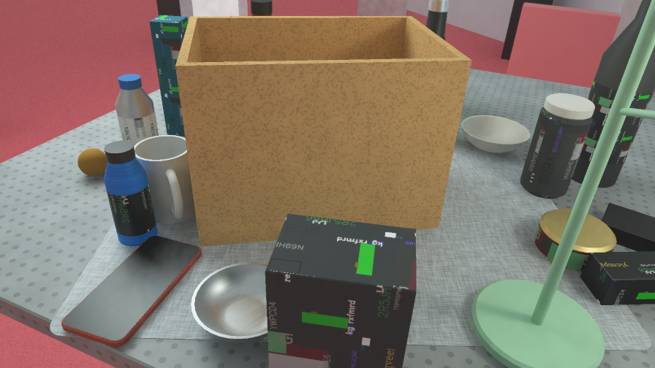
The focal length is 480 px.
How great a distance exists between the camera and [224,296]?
49.1cm

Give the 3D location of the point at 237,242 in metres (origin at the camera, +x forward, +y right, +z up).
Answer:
(0.572, -0.109, -0.070)

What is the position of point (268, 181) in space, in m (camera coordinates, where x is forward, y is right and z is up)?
(0.535, -0.066, 0.003)

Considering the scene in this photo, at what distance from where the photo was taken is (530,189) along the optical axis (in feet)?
2.250

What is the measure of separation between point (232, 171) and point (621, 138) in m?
0.544

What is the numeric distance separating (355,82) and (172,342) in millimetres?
311

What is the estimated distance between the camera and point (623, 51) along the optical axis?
0.629 meters

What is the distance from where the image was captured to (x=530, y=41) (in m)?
2.351

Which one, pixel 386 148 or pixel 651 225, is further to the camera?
pixel 651 225

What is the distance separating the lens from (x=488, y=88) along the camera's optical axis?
1.064 m

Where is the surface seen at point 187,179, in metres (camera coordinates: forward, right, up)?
(0.589, -0.173, 0.005)

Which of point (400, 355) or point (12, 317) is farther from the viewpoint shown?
point (12, 317)

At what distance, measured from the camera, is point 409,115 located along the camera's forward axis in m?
0.521

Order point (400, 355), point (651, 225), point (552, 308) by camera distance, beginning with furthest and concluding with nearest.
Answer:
point (651, 225) > point (552, 308) > point (400, 355)

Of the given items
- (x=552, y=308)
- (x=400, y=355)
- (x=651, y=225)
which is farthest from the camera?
(x=651, y=225)

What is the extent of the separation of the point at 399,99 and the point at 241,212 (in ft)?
0.721

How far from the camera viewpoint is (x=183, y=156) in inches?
22.41

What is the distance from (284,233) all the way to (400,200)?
26.1 centimetres

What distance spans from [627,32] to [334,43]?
38.9 centimetres

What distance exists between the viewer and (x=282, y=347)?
0.353 meters

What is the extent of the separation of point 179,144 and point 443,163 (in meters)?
0.332

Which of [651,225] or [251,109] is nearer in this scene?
[251,109]

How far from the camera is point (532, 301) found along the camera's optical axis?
0.490m
